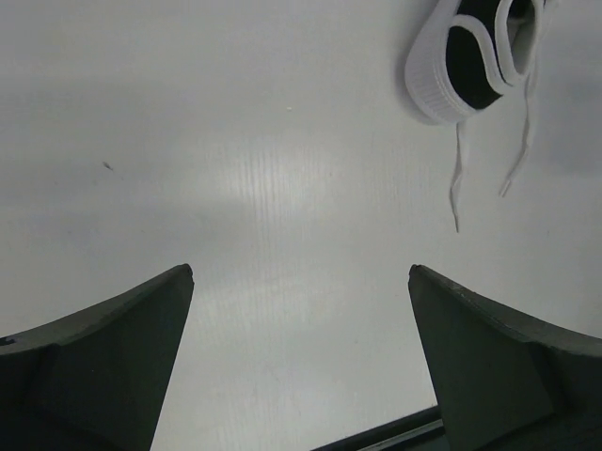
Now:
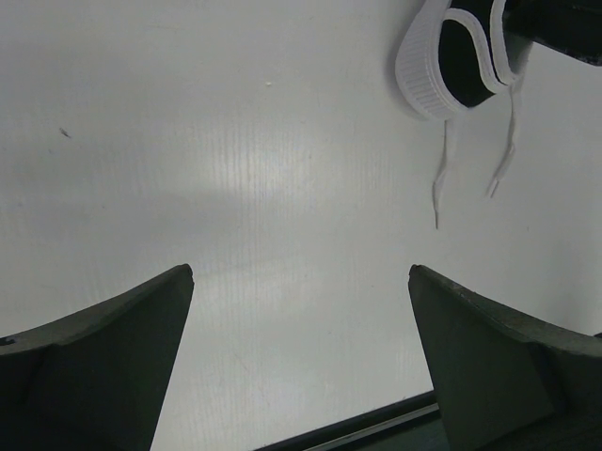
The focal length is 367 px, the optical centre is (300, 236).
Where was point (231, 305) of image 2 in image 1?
[262, 318]
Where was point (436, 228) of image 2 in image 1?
[457, 235]
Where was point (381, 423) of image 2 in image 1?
[411, 430]
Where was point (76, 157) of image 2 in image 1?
[116, 186]
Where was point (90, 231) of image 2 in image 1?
[130, 254]
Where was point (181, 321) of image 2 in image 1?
on the gripper
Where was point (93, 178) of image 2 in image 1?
[131, 204]
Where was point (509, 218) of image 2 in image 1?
[529, 221]
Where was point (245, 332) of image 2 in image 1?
[276, 343]
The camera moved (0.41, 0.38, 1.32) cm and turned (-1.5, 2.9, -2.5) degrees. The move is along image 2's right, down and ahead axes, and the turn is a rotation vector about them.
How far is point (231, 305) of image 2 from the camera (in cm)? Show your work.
Same point in image 1: (262, 318)
Lens distortion: small
Corrected for the turn = (262, 318) rotated by (1.5, -2.9, 2.5) degrees = (240, 306)
Parallax in x = 240 − 231 = 9 px, too small to triangulate
Estimated depth ≈ 28.7 cm
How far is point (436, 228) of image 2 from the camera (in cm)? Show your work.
Same point in image 1: (457, 235)
Lens distortion: small
Corrected for the turn = (457, 235) rotated by (1.5, -2.9, 2.5) degrees = (436, 232)
Parallax in y = 232 − 228 = 4 px, too small to triangulate
Estimated depth ≈ 34.7 cm
